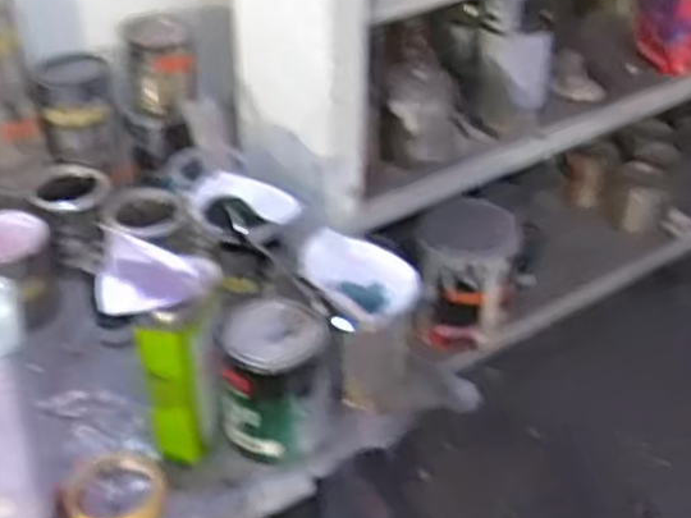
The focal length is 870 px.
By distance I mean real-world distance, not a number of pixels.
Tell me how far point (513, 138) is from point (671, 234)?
591 millimetres

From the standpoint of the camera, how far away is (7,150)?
3.537ft

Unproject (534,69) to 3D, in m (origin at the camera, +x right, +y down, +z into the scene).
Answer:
(0.276, -0.279, 1.286)

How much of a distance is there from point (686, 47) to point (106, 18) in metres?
0.893

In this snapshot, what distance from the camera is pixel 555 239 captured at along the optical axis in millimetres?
1787

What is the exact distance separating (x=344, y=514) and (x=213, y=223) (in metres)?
0.713

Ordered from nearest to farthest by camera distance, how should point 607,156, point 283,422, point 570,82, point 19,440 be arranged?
point 19,440
point 283,422
point 570,82
point 607,156

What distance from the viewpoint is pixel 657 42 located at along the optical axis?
55.13 inches

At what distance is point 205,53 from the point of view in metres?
1.184

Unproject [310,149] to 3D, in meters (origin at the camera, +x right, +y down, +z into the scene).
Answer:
(-0.044, -0.136, 1.067)

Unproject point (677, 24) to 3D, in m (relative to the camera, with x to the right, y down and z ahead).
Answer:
(0.509, -0.361, 1.356)

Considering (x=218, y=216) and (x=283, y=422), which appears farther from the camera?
(x=218, y=216)

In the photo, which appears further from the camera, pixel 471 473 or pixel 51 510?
pixel 471 473

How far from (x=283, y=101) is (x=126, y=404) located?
1.362ft

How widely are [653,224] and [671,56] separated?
0.412 meters

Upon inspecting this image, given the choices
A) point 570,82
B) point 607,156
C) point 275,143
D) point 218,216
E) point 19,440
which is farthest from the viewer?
point 607,156

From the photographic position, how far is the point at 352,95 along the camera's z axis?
101.6 centimetres

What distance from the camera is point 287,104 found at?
3.545 feet

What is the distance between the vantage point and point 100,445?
0.904 meters

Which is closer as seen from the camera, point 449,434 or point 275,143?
point 275,143

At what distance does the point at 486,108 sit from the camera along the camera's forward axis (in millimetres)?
1325

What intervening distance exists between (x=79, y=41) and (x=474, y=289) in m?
0.678

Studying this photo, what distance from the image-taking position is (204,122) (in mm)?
1062
